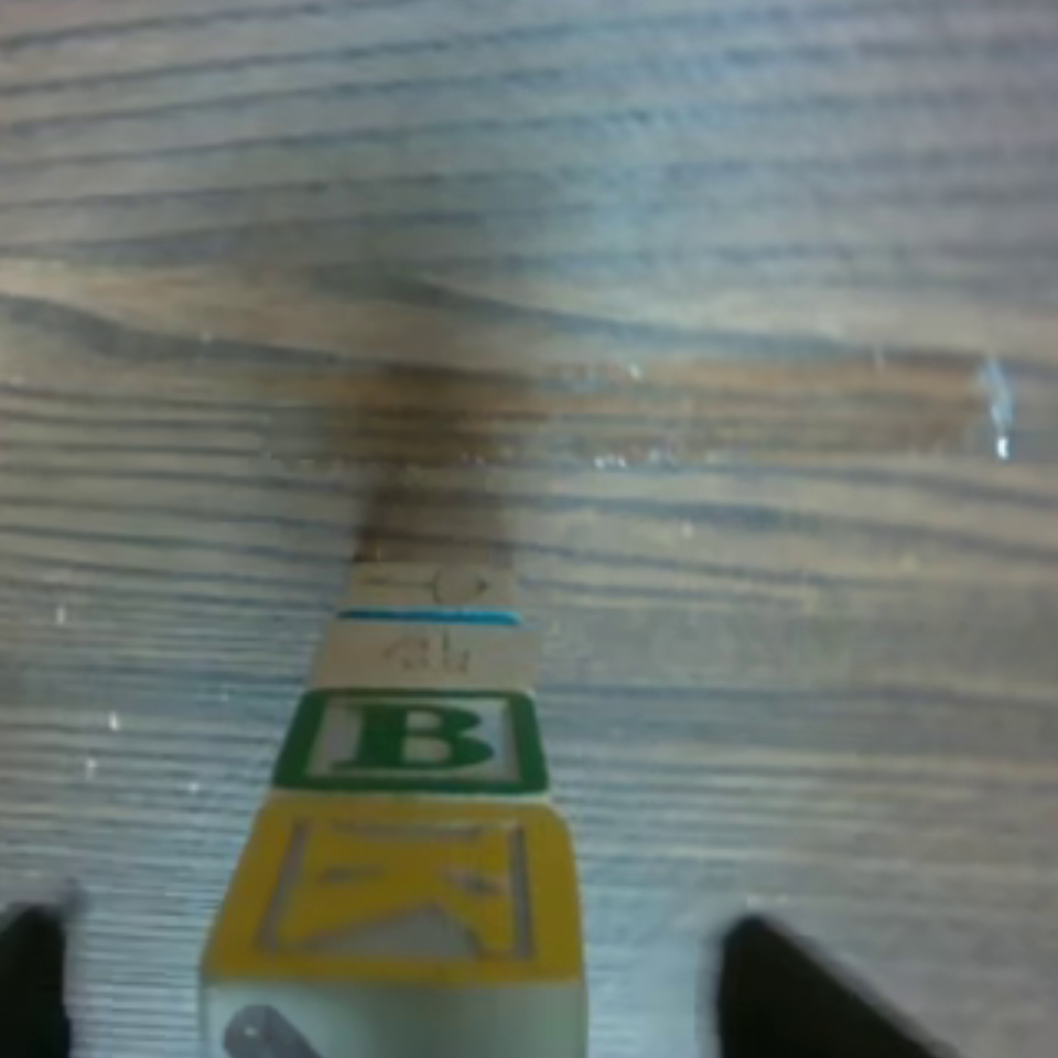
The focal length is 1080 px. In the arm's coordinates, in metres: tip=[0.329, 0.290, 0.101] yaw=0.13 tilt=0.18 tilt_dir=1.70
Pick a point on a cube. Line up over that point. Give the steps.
Cube: at (398, 940)
Spot straight below the gripper: (417, 967)
Gap right in the image ≈ -0.002 m
Gap up in the image ≈ 0.009 m
Image right, in the arm's axes = (cos(yaw), sin(yaw)) = (cos(0.13), sin(0.13)) = (0.992, 0.130)
Image up, in the arm's axes = (-sin(yaw), cos(yaw)) = (-0.130, 0.992)
Move = gap right × image right + gap up × image up = -0.002 × (0.992, 0.130) + 0.009 × (-0.130, 0.992) = (-0.003, 0.009) m
Target = tip + move = (0.329, 0.290) + (-0.003, 0.009) = (0.326, 0.299) m
Length of the move = √((-0.003)² + 0.009²) = 0.009 m
Lined up before the move (within 0.02 m)? 0.009 < 0.02, so yes
